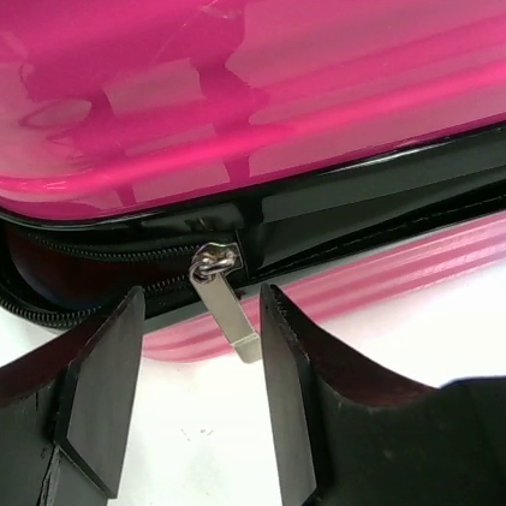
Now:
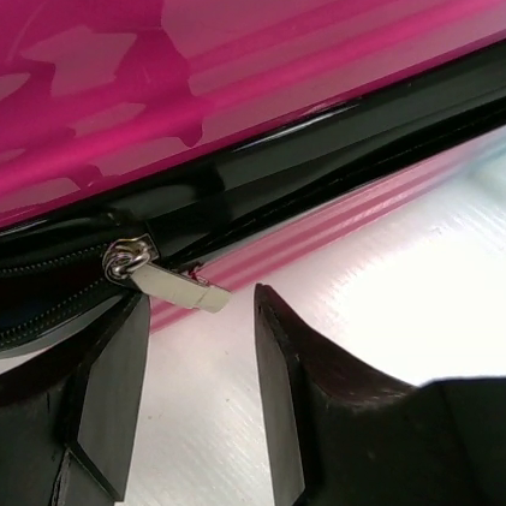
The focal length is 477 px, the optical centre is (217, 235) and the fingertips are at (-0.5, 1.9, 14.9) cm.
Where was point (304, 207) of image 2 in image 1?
[384, 241]
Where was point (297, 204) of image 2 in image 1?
[378, 238]
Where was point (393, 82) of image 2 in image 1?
[485, 125]
